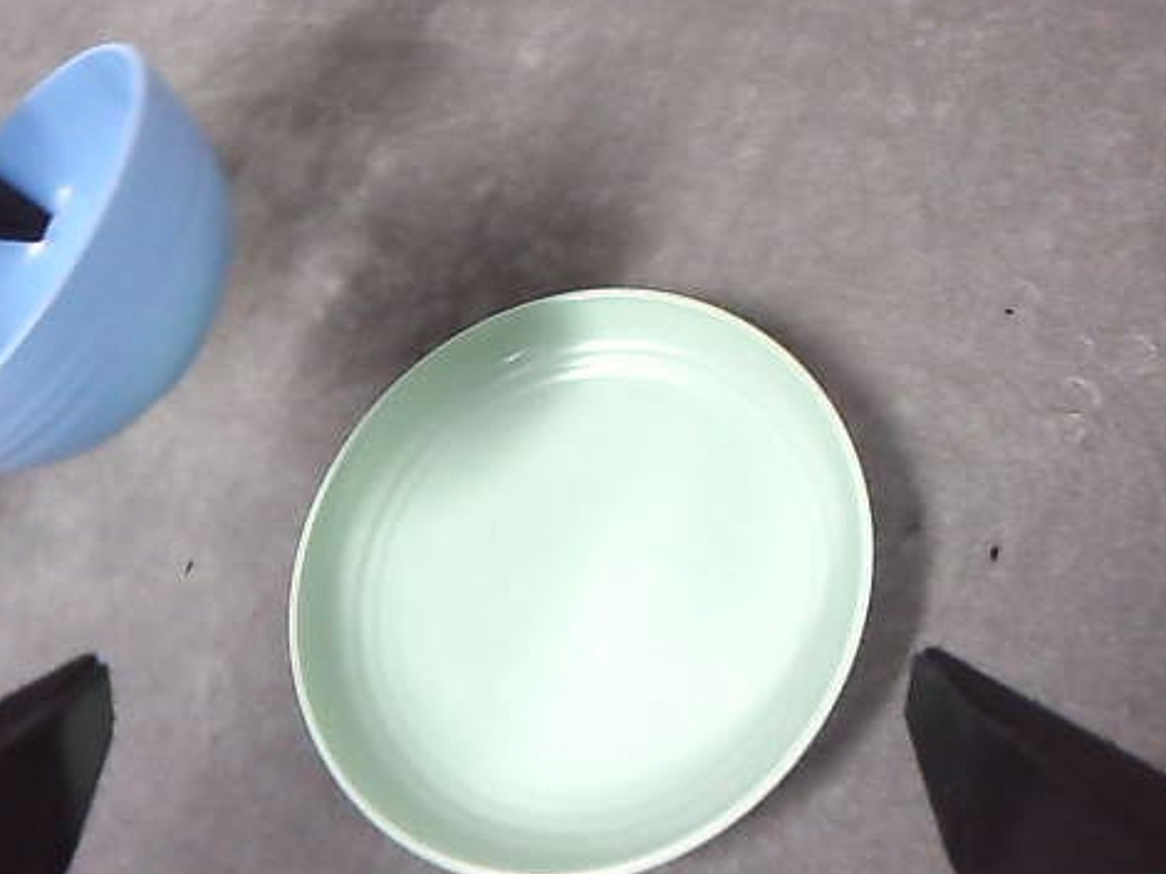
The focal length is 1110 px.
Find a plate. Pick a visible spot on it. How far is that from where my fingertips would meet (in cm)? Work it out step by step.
Where the fingertips would meet: pixel (518, 688), depth: about 12.3 cm
Plate: pixel (580, 585), depth: about 37.3 cm
Forward = object depth - fingertip depth = 37.3 - 12.3 = 25.0 cm
Right of the fingertips: about 2.3 cm
Down from the fingertips: about 2.6 cm
Straight-line distance = sqrt(forward^2 + right^2 + down^2) = sqrt(25.0^2 + 2.3^2 + 2.6^2) = 25.2 cm
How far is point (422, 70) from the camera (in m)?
0.530
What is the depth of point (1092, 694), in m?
0.303
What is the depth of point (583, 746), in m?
0.350
